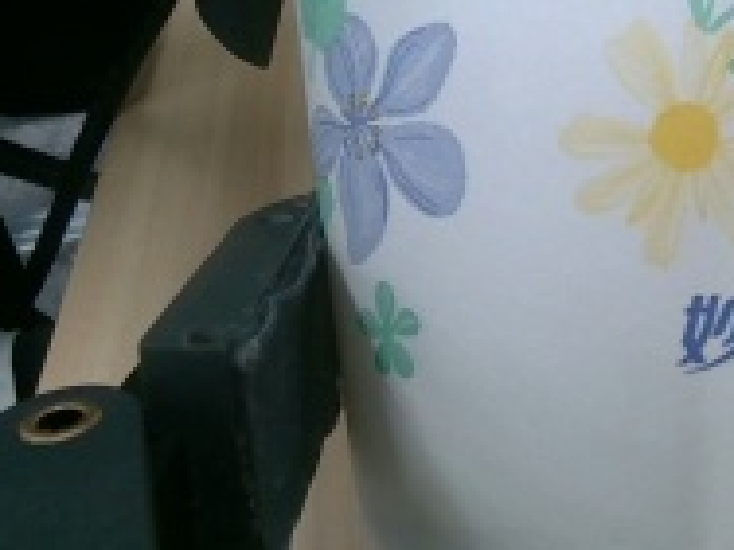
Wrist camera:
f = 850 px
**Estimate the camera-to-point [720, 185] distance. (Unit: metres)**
Maybe 0.065 metres.

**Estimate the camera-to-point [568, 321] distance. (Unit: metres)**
Maybe 0.069 metres.

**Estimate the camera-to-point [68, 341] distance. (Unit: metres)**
Maybe 0.313 metres.

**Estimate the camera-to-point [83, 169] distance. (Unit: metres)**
Maybe 0.426 metres.

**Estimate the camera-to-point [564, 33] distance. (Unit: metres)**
Maybe 0.062 metres.

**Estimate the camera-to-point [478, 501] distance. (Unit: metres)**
Maybe 0.075 metres.

